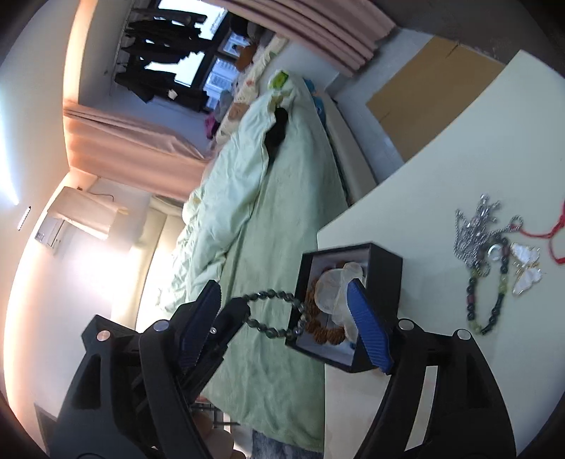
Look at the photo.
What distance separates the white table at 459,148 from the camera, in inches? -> 6.5 inches
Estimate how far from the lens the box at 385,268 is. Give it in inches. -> 7.2 inches
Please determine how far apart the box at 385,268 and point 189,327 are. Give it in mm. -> 172 millimeters
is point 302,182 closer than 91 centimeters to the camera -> yes
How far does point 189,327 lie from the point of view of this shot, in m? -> 0.074 meters
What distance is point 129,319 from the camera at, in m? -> 1.613 meters
